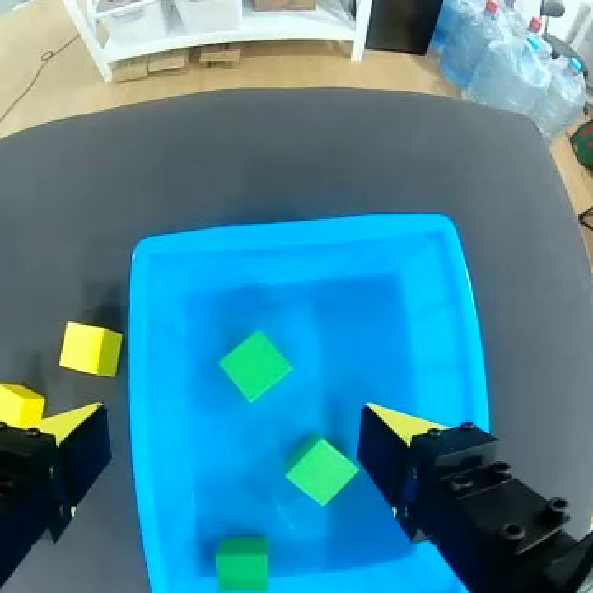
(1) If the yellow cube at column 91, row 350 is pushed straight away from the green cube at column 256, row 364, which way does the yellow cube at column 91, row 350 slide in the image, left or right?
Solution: left
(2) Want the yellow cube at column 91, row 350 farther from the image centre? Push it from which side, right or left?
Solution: right
